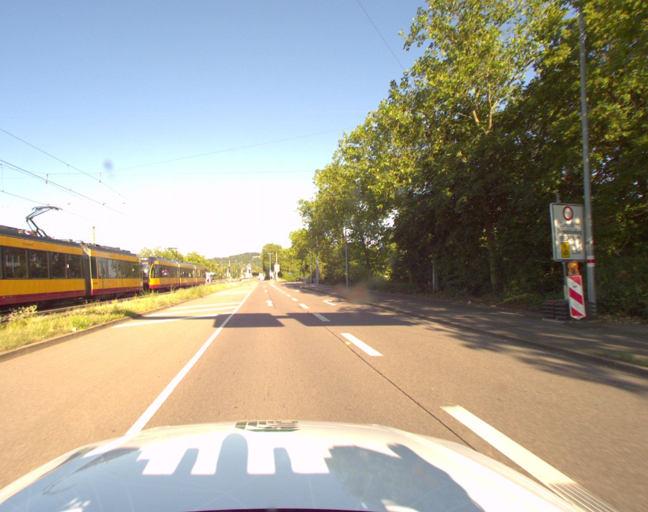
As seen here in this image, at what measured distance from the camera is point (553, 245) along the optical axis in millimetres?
11735

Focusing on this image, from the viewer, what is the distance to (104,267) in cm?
2394

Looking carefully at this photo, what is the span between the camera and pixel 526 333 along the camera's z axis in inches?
393

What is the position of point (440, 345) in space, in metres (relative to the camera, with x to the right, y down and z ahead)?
(2.44, 1.95, 8.89)

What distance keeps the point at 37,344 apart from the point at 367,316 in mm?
11151

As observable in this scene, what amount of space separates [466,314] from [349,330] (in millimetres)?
5277

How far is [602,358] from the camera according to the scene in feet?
24.2

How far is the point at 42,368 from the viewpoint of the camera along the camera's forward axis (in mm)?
5538

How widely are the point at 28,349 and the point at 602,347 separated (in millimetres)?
11182

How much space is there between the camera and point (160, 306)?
1702 cm

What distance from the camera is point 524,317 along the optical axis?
13.2 metres

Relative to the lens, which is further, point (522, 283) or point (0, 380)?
point (522, 283)

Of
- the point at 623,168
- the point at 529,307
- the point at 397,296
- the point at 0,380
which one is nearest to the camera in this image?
the point at 0,380

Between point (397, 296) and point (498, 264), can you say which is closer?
point (498, 264)

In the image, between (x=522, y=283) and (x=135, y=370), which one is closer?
(x=135, y=370)

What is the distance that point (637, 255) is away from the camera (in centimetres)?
1276

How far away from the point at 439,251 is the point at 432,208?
5701 millimetres

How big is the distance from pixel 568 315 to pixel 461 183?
21.6 ft

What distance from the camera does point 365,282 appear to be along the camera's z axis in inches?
1636

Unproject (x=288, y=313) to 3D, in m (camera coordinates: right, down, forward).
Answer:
(-1.63, 2.44, 16.51)

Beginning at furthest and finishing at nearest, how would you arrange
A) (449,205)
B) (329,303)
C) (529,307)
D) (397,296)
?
1. (397,296)
2. (329,303)
3. (449,205)
4. (529,307)

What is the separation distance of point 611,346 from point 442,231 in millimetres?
13599

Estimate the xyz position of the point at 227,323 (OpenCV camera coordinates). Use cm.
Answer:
(-326, 221, 1237)
